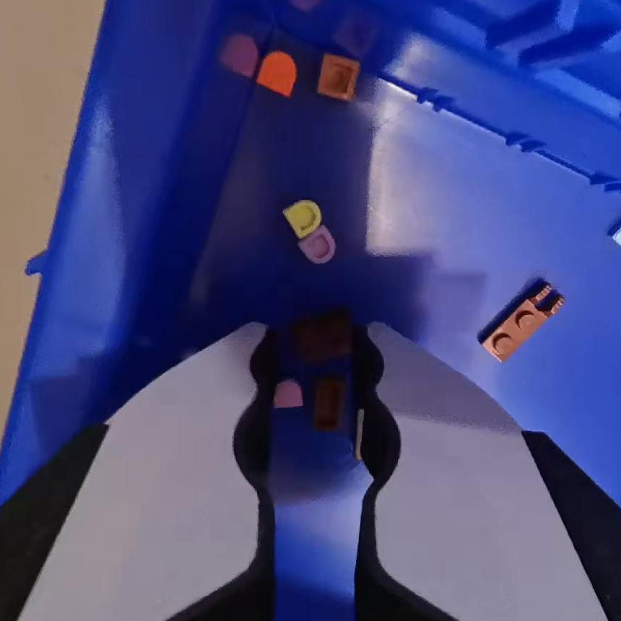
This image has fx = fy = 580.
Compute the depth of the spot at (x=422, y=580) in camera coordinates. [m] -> 0.068 m.
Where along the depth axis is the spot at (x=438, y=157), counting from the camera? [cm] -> 14.1 cm.
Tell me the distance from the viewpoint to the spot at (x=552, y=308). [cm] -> 14.7 cm.
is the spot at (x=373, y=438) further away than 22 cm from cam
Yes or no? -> No.
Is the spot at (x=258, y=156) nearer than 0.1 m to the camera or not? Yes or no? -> No.
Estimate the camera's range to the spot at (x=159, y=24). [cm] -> 9.0 cm.
